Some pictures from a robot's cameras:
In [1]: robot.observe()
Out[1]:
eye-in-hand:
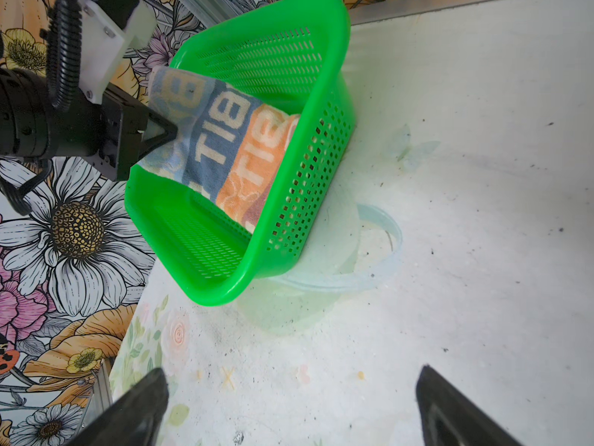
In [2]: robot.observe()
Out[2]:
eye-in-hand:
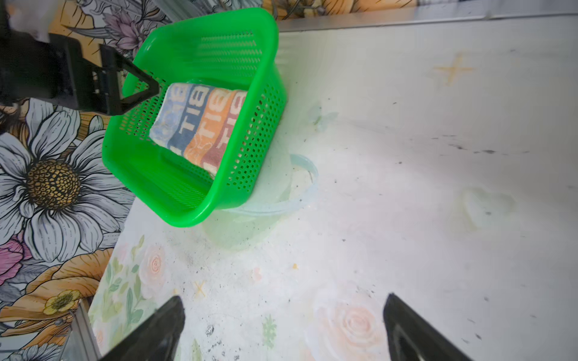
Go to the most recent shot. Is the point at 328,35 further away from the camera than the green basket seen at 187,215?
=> yes
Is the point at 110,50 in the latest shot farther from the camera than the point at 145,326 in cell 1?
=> no
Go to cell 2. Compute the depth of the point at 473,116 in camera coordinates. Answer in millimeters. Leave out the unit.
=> 195
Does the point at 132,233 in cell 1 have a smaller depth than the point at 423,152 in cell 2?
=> no
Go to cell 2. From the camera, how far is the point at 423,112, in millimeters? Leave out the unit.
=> 217
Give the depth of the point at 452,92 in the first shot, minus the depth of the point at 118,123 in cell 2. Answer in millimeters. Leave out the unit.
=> -190
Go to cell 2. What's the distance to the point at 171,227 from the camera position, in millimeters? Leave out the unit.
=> 400
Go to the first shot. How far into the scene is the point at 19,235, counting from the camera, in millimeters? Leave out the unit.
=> 409
